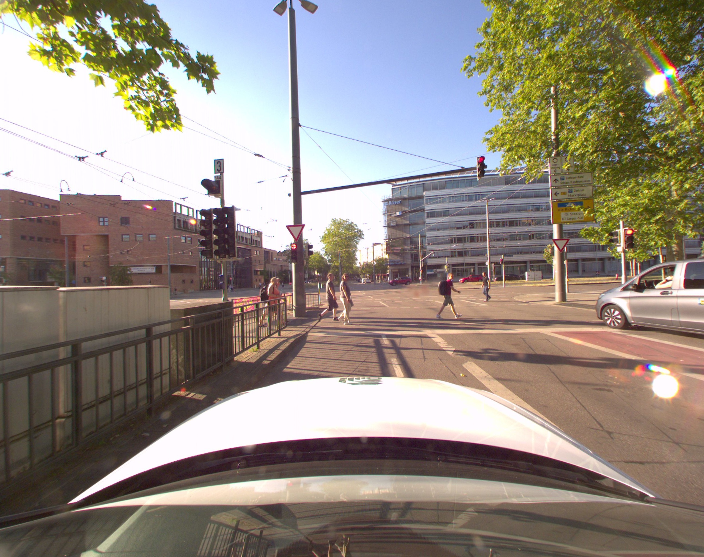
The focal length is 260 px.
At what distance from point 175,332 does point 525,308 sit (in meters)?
13.6

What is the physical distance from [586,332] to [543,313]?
12.4 feet

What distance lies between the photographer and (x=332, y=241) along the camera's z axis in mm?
69796

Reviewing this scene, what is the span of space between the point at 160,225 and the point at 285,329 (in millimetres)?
63977

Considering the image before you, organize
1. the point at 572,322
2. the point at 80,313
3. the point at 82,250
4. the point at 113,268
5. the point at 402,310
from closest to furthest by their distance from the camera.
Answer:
the point at 80,313, the point at 572,322, the point at 402,310, the point at 113,268, the point at 82,250

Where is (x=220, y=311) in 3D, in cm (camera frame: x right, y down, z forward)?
(-219, 55, 421)

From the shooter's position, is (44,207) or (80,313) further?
(44,207)

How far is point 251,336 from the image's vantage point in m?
5.33

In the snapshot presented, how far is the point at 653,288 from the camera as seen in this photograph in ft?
21.5

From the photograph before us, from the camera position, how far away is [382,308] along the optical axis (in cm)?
1355

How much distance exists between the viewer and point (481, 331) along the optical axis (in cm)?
743

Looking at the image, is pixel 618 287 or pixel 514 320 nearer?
pixel 618 287

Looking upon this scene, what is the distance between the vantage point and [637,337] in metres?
6.24

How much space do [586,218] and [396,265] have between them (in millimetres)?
54097

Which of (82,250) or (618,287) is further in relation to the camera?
(82,250)

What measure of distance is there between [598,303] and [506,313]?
3.32 metres

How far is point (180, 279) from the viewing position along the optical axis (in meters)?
59.0

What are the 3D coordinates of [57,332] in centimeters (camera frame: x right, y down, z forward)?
(-249, 45, 219)

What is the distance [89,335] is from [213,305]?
203 centimetres

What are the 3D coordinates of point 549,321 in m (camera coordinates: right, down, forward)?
(6.34, 1.46, 8.67)

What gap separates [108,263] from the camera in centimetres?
5506

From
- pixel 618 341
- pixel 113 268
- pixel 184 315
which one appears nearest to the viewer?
pixel 184 315

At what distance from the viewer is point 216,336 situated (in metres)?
4.28
